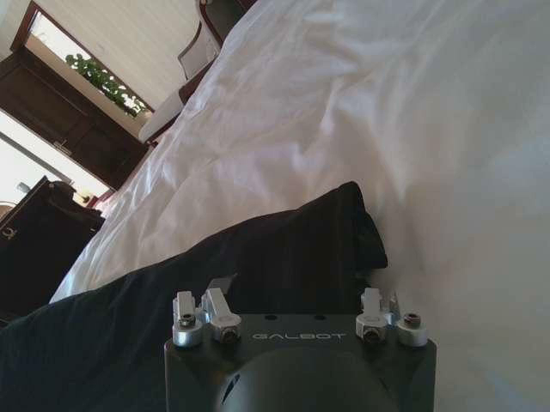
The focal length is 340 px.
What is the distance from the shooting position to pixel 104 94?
518.8 centimetres

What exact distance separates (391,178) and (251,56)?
708 millimetres

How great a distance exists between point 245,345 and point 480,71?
0.768 feet

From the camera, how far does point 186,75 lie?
13.010 feet

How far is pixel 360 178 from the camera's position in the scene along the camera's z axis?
10.50 inches

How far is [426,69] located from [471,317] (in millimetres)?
205

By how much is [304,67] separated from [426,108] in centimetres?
32.3

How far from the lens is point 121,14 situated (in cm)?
370.3

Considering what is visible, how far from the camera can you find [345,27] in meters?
0.514

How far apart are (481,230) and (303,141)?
0.739 feet

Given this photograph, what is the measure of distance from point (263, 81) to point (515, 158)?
49.8 cm

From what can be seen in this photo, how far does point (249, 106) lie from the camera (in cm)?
58.0

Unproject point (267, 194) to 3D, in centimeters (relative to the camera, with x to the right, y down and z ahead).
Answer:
(-0.3, -1.6, 35.4)

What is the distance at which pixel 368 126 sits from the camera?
0.961ft

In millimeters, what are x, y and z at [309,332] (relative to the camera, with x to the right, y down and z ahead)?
(15, 47, 127)

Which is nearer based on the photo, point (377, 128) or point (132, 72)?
point (377, 128)

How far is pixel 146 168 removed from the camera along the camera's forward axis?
2.889 feet

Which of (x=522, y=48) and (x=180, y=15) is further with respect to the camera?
(x=180, y=15)

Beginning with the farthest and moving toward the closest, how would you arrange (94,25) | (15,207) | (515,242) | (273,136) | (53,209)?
1. (94,25)
2. (53,209)
3. (15,207)
4. (273,136)
5. (515,242)

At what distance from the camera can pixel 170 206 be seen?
520mm

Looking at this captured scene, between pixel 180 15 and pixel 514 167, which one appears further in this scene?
pixel 180 15

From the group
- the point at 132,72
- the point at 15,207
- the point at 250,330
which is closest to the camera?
the point at 250,330

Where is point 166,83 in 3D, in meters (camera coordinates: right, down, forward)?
(-1.329, -1.604, 4.263)
